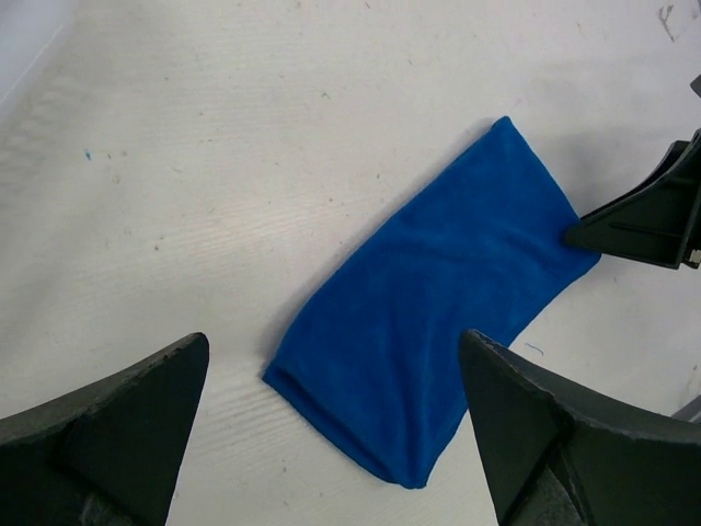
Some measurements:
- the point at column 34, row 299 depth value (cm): 22.3
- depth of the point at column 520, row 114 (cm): 39.6
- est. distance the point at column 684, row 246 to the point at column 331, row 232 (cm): 25.3
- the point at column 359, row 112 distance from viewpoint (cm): 32.0
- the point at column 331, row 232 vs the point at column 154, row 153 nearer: point at column 154, row 153
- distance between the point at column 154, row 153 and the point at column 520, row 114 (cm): 31.7
